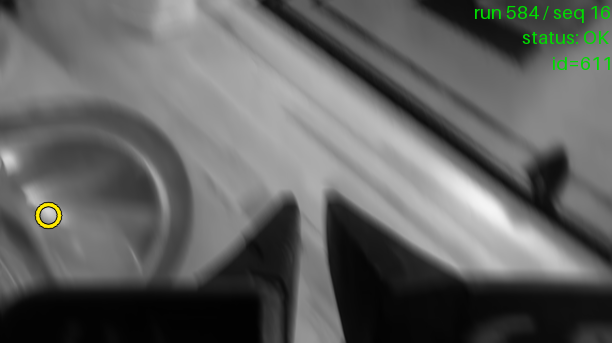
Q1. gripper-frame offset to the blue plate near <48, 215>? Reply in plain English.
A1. The fingertips will meet the blue plate near <48, 215> after a gripper-frame move of 0.137 meters to the left, 0.043 meters down and 0.068 meters forward.

